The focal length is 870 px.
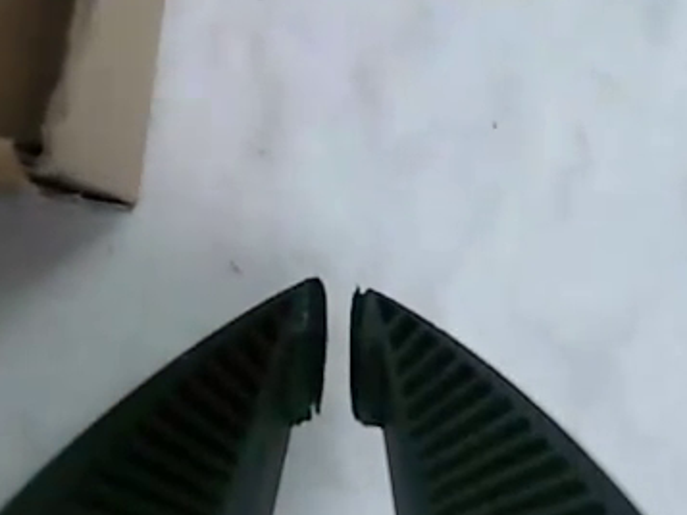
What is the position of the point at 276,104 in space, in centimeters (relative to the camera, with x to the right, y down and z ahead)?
(-1.3, -2.9, 16.2)

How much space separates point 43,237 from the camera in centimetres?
15.8

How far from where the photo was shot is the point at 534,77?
0.163m

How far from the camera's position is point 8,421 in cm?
15.6

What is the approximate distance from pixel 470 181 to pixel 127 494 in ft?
0.294

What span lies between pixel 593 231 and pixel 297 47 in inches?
2.59

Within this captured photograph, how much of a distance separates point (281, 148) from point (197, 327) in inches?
1.42

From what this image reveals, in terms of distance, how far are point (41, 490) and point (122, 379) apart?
0.060 m

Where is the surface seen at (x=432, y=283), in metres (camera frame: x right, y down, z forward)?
(0.016, 0.005, 0.159)

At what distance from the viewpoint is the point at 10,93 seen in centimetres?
15.5

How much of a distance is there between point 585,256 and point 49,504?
0.104 meters

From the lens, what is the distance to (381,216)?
0.526ft

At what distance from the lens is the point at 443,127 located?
162mm

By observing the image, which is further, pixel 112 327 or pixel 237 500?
pixel 112 327

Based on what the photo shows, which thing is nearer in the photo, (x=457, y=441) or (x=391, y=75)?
(x=457, y=441)

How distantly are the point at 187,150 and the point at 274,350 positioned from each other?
0.054 meters

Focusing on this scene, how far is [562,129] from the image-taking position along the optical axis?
16.2 centimetres

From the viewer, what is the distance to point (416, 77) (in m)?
0.163

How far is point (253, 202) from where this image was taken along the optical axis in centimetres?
16.0

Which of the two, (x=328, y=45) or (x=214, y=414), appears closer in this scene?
(x=214, y=414)

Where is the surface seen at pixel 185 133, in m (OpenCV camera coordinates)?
(-0.029, -0.023, 0.160)
